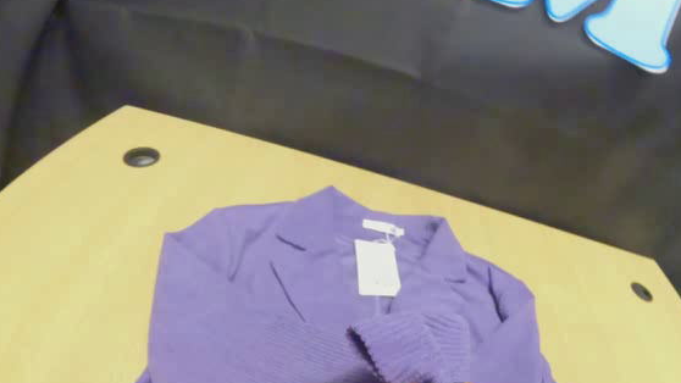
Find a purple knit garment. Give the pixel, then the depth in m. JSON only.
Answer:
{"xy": [233, 362], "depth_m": 0.281}

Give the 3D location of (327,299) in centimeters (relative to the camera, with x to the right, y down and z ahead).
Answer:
(-1.7, 12.8, 40.0)

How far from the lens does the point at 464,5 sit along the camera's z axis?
22.05 inches

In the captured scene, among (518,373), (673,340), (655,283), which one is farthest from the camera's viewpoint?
(655,283)

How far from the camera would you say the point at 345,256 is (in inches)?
18.38

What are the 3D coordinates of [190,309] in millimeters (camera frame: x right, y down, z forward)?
(-139, 113, 319)

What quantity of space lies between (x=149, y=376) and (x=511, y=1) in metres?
0.73

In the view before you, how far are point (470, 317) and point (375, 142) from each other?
40.4 centimetres

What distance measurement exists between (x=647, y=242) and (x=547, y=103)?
407 millimetres

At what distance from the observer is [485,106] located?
2.008 feet

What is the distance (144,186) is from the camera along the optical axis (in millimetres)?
504

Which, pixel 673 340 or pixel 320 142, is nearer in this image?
pixel 673 340

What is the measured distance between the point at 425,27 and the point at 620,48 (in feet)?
1.09

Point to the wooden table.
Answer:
(27, 289)

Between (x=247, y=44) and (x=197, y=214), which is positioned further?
(x=247, y=44)

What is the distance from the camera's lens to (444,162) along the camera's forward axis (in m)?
0.68

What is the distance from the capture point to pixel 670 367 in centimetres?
36.4

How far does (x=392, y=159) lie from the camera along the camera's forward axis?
2.318 feet

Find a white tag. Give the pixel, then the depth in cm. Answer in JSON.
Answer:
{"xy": [378, 267], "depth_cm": 46.1}

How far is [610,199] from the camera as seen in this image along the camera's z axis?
594mm
